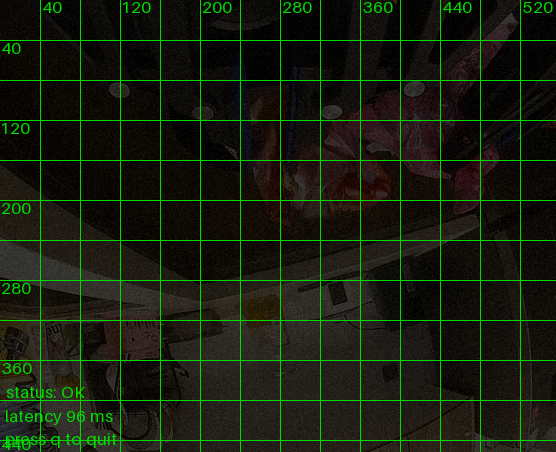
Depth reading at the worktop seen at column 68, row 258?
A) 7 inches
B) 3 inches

A)

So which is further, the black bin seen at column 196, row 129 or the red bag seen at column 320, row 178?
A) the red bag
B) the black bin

B)

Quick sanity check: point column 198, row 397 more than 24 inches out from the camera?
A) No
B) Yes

B)

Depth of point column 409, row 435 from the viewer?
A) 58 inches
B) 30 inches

B)

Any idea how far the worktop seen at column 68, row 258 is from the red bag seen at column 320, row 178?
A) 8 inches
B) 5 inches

A)

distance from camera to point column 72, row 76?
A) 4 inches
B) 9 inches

B)

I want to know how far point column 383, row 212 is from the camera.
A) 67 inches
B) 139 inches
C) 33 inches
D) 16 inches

C)

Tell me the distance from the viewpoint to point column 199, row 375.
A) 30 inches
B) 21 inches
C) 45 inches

C)

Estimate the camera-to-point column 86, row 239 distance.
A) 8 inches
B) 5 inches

A)

